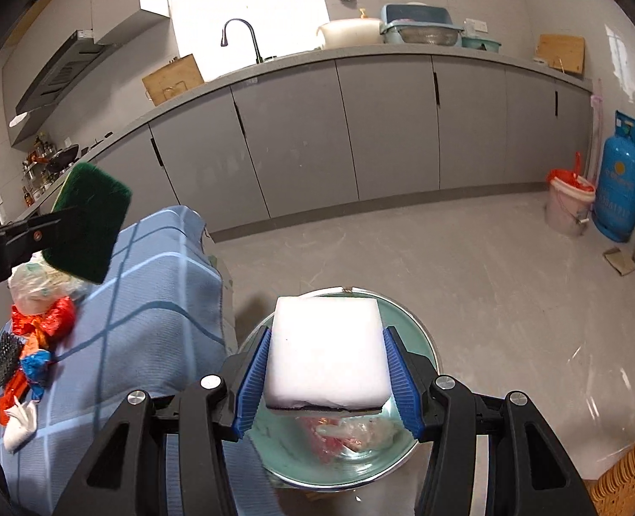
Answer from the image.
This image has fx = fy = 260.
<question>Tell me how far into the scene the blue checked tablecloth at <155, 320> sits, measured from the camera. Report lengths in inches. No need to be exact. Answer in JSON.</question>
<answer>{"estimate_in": 8}</answer>
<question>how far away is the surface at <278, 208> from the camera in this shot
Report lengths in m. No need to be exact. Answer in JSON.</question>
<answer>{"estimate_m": 1.20}</answer>
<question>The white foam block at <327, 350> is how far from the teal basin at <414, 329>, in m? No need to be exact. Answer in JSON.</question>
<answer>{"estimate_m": 0.17}</answer>
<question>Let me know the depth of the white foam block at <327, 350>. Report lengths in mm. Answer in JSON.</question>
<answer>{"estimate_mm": 108}</answer>
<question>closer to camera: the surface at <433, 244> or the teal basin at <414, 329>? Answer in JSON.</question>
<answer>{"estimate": "teal basin at <414, 329>"}</answer>
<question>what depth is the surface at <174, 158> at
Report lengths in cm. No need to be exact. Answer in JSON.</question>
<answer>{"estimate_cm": 101}</answer>
